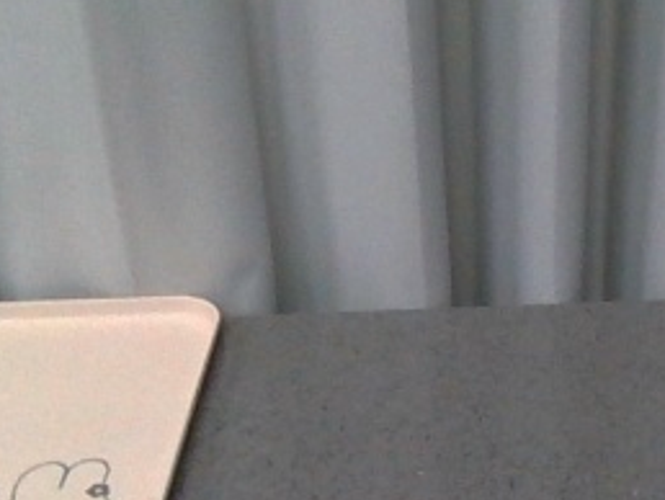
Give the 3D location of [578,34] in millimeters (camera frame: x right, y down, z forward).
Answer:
(154, -135, 637)

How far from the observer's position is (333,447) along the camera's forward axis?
0.587 metres

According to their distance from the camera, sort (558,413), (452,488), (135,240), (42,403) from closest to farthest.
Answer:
(452,488) → (558,413) → (42,403) → (135,240)

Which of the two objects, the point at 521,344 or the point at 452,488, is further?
the point at 521,344

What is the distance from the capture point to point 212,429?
0.615 m

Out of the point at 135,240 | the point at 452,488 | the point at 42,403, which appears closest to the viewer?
the point at 452,488

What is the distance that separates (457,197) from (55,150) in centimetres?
25.9

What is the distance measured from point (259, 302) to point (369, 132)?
151mm

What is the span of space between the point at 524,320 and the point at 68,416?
0.298m

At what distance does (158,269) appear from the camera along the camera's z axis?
0.726 meters

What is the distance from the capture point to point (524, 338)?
26.76 inches

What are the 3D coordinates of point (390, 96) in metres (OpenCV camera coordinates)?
(0.038, -0.096, 0.658)

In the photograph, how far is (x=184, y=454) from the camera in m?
0.594

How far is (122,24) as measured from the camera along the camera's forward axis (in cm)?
64.1

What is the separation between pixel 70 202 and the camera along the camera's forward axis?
2.314ft

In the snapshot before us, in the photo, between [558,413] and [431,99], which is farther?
[431,99]

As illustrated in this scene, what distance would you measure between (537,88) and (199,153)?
0.220 metres

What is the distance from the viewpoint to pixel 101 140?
2.217 ft

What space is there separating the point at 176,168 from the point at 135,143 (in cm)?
3.0

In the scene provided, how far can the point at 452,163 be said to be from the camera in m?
0.697

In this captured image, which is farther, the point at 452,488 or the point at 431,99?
the point at 431,99

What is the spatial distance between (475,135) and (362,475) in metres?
0.255

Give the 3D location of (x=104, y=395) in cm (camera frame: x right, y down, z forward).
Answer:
(-13.6, 9.0, 65.2)
